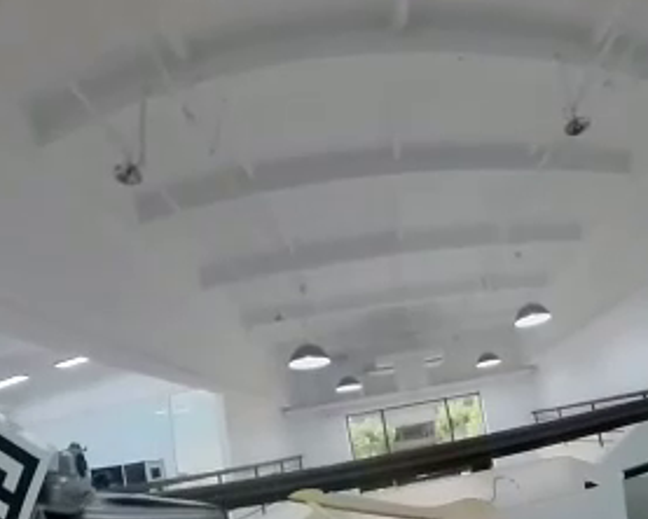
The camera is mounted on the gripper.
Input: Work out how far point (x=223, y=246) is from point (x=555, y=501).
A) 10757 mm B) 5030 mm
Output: B) 5030 mm
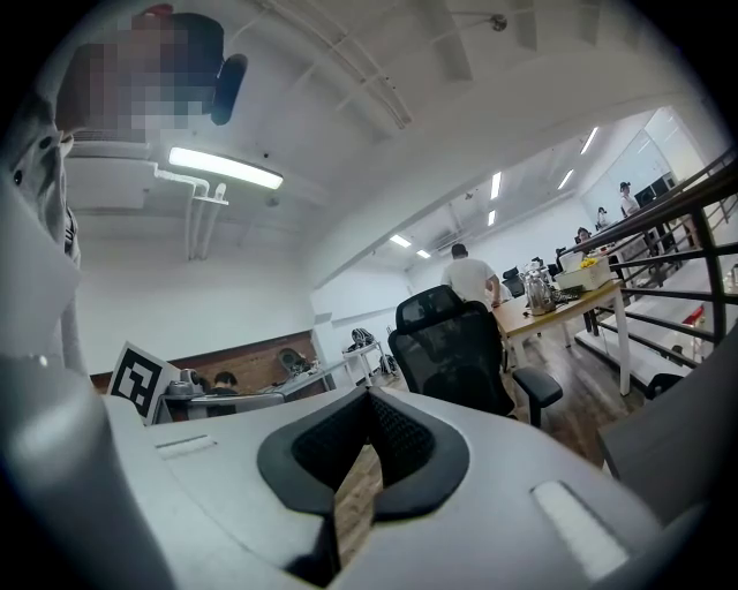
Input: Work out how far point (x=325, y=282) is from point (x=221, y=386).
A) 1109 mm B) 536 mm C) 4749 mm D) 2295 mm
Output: D) 2295 mm
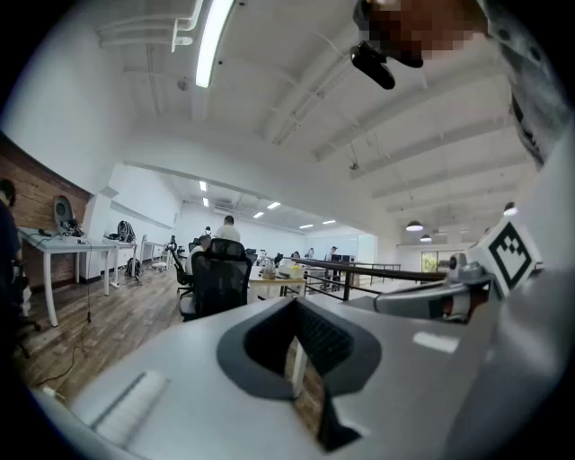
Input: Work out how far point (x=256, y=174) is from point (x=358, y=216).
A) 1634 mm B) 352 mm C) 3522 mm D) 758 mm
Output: C) 3522 mm
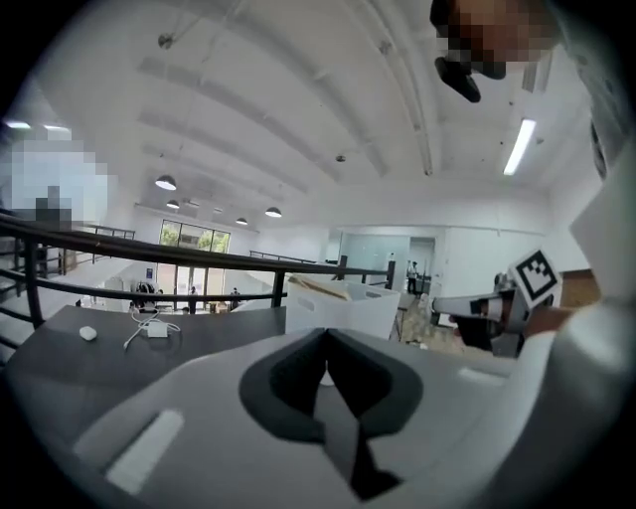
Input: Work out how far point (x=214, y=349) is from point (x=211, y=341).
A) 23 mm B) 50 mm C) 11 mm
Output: B) 50 mm
